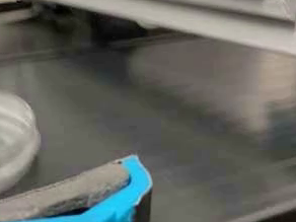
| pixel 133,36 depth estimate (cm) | 47.4 |
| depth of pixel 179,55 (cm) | 42.1 |
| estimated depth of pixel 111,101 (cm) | 31.8 |
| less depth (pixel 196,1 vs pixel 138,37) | pixel 196,1 |
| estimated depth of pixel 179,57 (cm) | 41.5 |
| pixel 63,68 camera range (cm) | 37.7 |
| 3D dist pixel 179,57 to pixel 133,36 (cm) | 7.8 |
